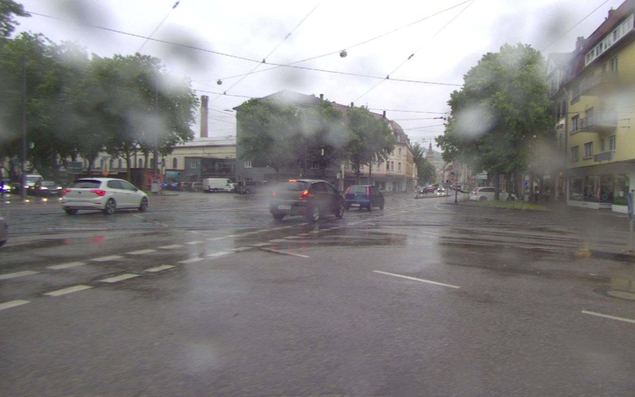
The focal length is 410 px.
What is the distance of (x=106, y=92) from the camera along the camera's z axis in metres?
54.3

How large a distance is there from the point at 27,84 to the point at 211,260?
230 feet

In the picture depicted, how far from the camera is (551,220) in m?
17.3

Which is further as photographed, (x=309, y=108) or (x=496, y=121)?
(x=309, y=108)

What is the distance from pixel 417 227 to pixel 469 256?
16.5ft

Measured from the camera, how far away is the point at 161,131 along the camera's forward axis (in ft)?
219

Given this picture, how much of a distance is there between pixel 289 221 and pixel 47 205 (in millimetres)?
9145

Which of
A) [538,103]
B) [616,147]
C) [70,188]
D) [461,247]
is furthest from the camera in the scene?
[538,103]

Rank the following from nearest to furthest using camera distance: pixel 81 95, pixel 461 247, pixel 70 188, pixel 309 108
pixel 461 247 < pixel 70 188 < pixel 81 95 < pixel 309 108

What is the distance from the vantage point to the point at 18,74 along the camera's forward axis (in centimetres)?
5959

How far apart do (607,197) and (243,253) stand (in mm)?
32559

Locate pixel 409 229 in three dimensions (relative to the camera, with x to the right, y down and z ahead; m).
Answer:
(2.93, 0.96, 12.79)

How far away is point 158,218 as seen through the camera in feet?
153

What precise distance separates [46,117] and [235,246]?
64.4 meters

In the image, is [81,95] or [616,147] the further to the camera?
[81,95]

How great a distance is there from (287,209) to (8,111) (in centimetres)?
5939

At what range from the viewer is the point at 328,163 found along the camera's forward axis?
6623 cm

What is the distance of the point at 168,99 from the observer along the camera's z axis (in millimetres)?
56896

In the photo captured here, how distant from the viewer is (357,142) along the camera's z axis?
216ft

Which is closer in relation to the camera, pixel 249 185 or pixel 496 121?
pixel 496 121

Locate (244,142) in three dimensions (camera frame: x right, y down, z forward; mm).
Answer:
(-9614, -7264, 55870)

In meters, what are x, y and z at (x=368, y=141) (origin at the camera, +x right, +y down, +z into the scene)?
(8.64, -9.37, 69.17)

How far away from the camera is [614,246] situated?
887cm
